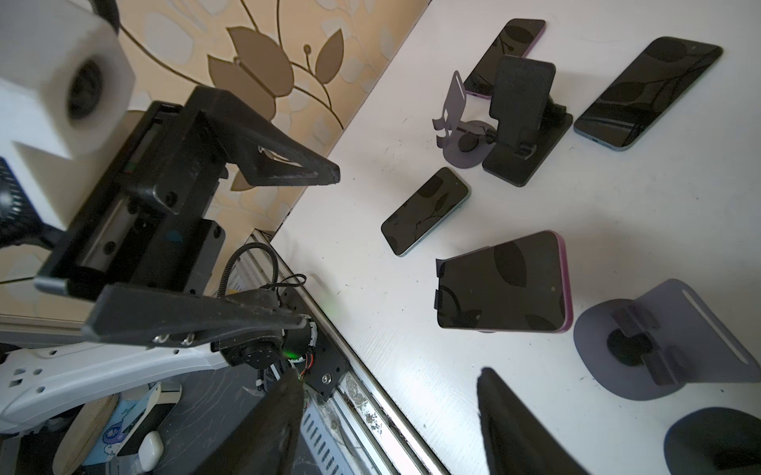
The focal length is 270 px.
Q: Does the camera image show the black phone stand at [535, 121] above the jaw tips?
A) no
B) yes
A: B)
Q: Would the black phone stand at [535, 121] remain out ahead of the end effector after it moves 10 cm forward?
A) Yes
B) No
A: A)
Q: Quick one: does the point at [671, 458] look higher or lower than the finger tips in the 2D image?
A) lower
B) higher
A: A)
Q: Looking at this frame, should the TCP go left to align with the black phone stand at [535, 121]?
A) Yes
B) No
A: B)
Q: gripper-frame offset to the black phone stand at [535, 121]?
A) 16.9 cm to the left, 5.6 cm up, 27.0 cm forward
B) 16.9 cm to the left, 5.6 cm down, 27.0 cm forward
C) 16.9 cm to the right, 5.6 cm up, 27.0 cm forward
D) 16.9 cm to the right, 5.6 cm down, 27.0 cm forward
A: C)
